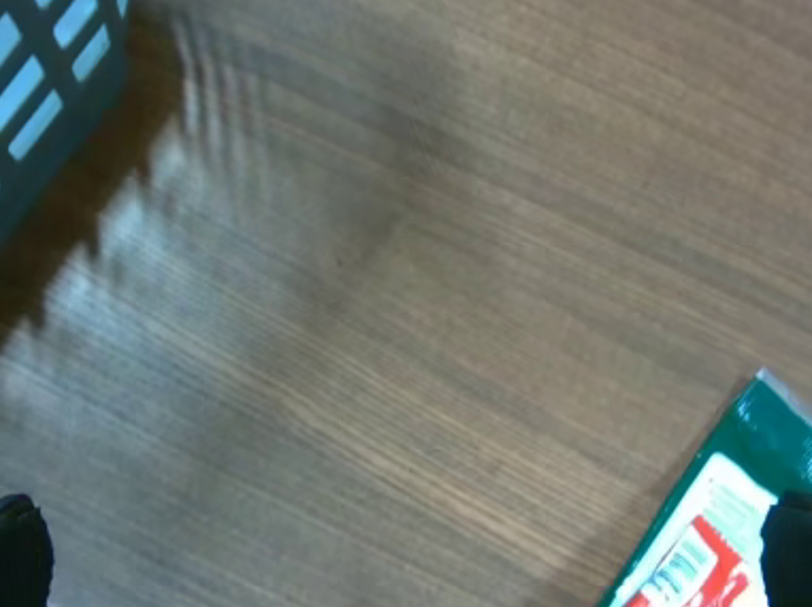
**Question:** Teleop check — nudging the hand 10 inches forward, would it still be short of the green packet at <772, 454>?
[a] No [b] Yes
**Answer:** [a] No

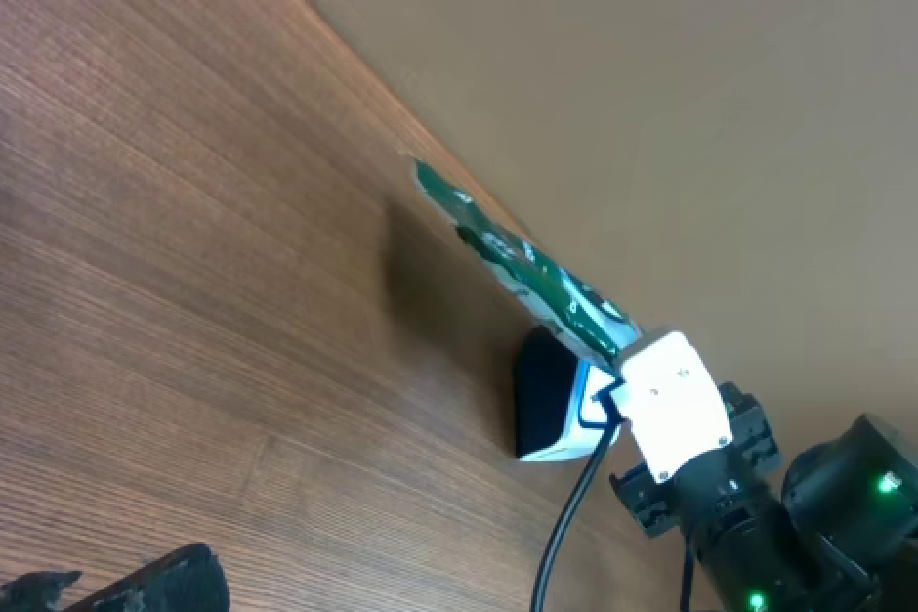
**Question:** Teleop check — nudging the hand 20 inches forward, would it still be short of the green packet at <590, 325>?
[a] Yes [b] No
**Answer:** [b] No

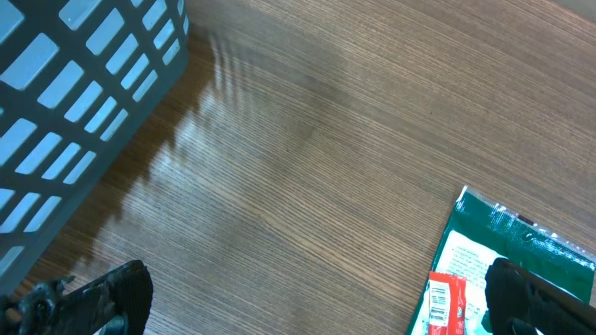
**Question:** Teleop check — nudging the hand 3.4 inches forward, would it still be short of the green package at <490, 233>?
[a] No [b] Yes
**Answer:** [b] Yes

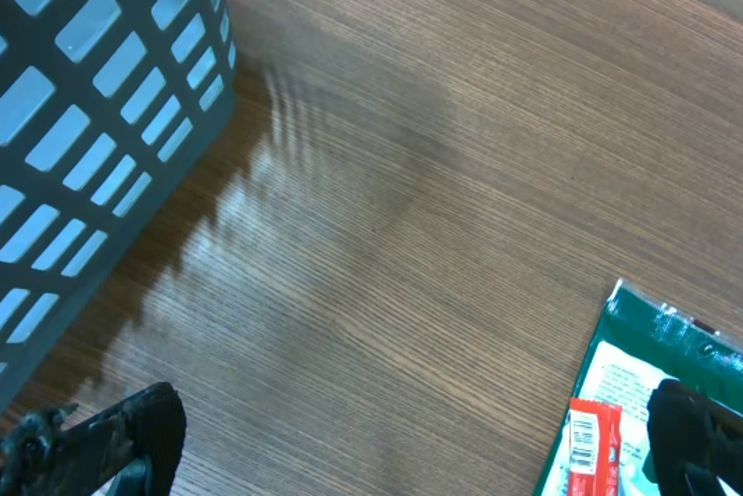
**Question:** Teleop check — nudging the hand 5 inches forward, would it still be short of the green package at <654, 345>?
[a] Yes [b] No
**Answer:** [a] Yes

